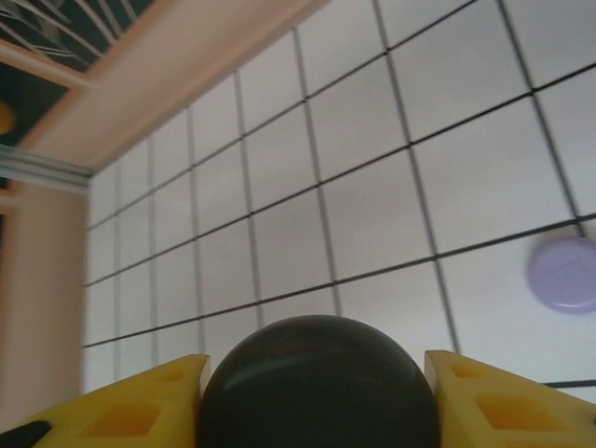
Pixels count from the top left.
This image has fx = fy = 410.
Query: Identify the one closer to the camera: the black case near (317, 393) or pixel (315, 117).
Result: black case near (317, 393)
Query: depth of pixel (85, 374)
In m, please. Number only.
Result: 0.663
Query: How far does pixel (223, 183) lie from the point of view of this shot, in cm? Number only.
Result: 51.4
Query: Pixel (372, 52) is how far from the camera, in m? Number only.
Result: 0.398
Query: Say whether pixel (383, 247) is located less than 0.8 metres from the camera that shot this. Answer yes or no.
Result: yes
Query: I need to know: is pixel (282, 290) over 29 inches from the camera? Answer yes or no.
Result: no
